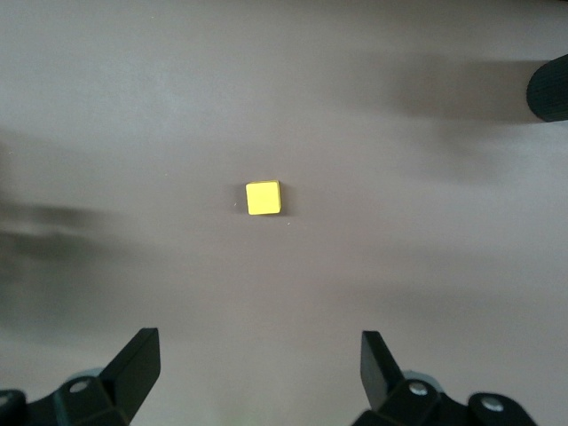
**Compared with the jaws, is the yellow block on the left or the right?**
left

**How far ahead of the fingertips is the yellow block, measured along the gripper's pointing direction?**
15.3 inches

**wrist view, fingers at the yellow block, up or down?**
up

